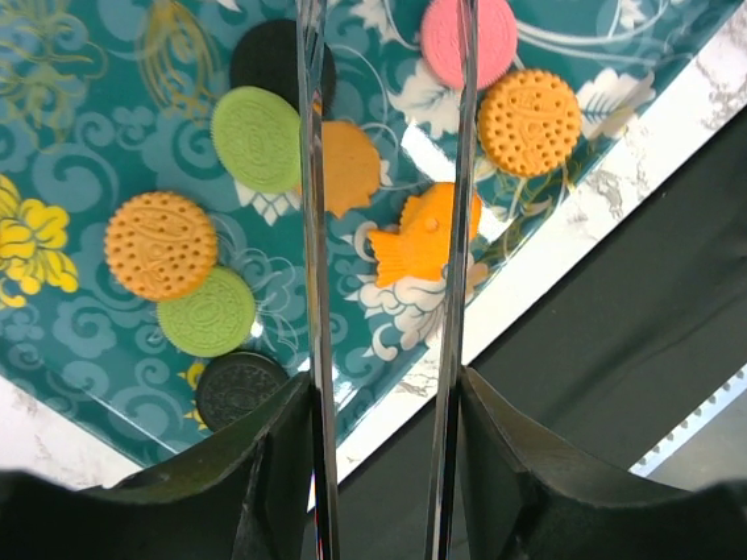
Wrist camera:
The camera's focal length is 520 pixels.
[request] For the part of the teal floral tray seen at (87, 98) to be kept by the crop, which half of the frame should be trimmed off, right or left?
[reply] Right.
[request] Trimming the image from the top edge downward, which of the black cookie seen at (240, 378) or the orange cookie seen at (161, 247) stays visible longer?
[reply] The black cookie.
